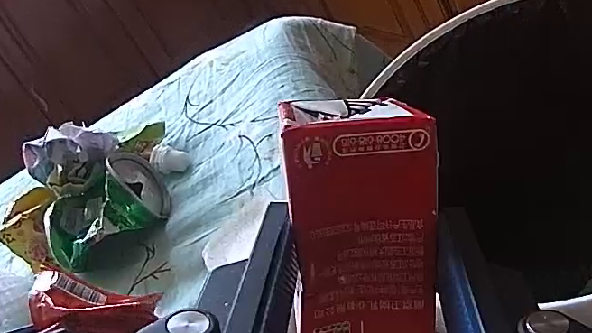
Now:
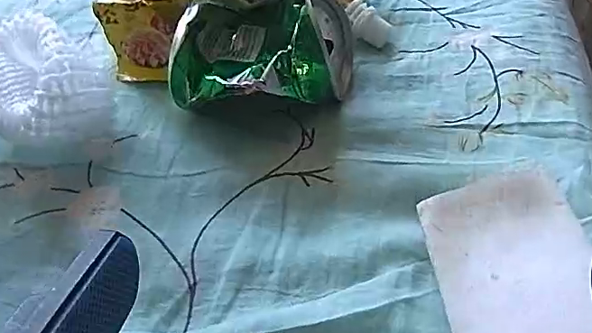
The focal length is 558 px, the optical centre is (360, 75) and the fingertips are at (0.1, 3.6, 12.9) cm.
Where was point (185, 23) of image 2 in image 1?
[47, 218]
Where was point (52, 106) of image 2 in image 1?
out of view
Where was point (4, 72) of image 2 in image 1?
out of view
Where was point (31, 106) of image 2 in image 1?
out of view
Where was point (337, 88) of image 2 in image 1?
[155, 211]
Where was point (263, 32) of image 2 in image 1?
[101, 199]
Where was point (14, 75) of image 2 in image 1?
out of view
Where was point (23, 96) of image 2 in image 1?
out of view
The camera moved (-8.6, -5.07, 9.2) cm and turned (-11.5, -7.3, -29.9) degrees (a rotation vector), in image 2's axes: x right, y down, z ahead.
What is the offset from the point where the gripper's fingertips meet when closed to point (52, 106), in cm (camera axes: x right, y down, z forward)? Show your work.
Match in image 1: out of view, so can't triangulate
Estimated depth ≈ 21.6 cm
Right of the camera ≈ -13.4 cm
Down from the camera ≈ 1.4 cm
Offset = (right, down, depth) − fingertips = (-13.4, 1.4, 21.6) − (0.1, 3.6, 12.9) = (-13.5, -2.2, 8.7) cm
Between the fingers? no
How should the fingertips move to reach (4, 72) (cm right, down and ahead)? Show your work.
Match in image 1: out of view, so can't triangulate
Estimated depth ≈ 23.2 cm
Right of the camera ≈ -17.4 cm
Down from the camera ≈ -0.1 cm
Offset = (right, down, depth) − fingertips = (-17.4, -0.1, 23.2) − (0.1, 3.6, 12.9) = (-17.5, -3.7, 10.3) cm
Between the fingers? no
